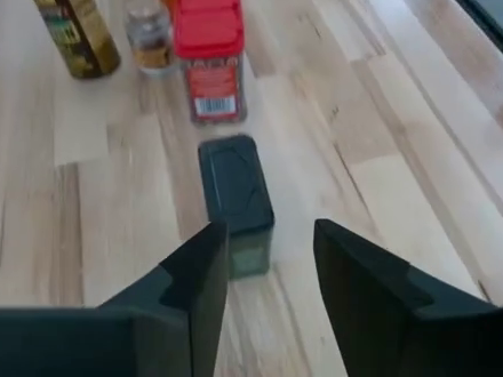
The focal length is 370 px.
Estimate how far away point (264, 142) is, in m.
0.298
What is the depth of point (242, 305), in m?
0.235
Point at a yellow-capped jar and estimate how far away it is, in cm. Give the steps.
Position in the image: (78, 22)
Edges: (48, 27), (94, 1)
Size in pixels = √((94 - 48)² + (27 - 1)²) = 53 px
Physical size ≈ 4.1 cm
Distance = focal length × physical size / size in pixels = 370 × 4.1 / 53 = 28.6 cm
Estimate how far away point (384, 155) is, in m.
0.288
